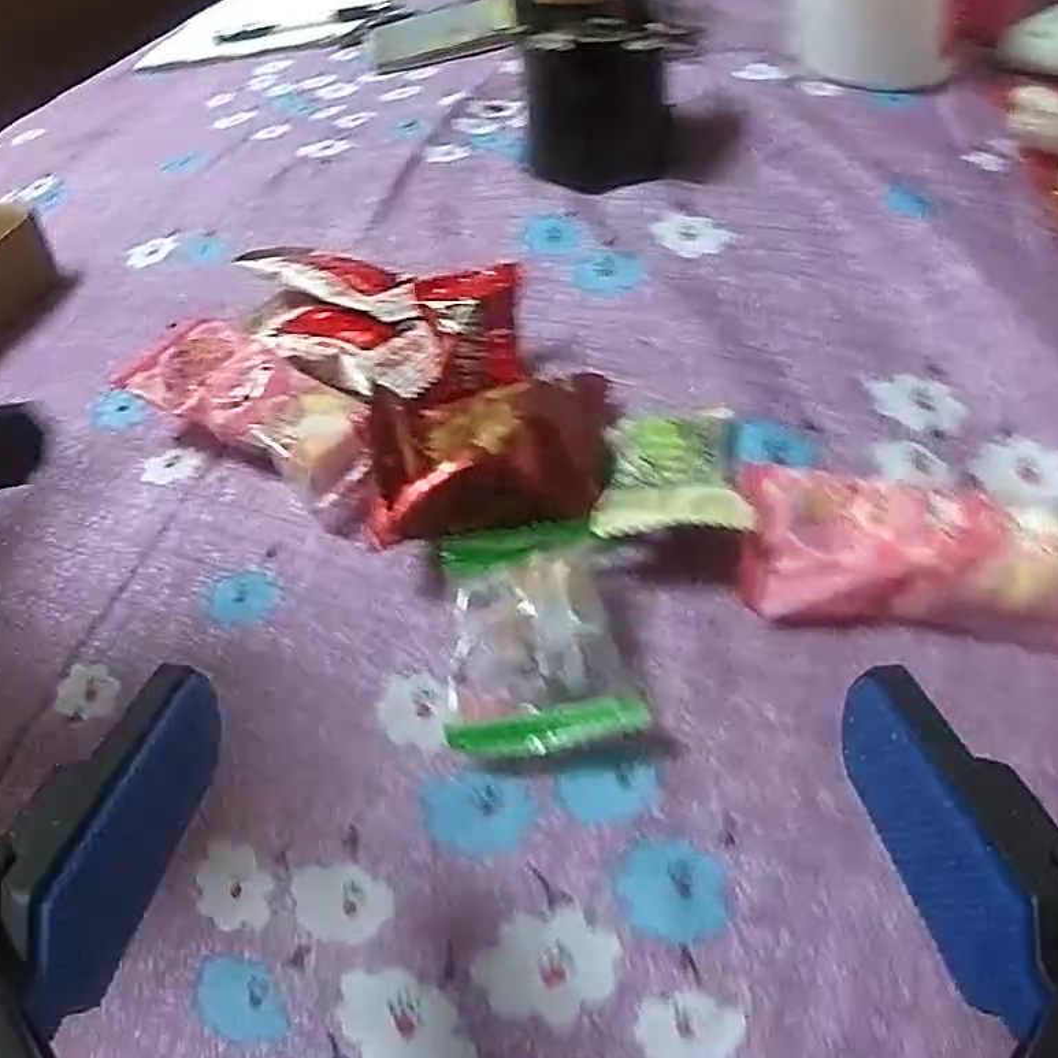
Guess the length of the dark red snack packet @ (511,457). A rough figure will do. Tell me briefly.
=> I'd put the dark red snack packet @ (511,457) at 2 inches.
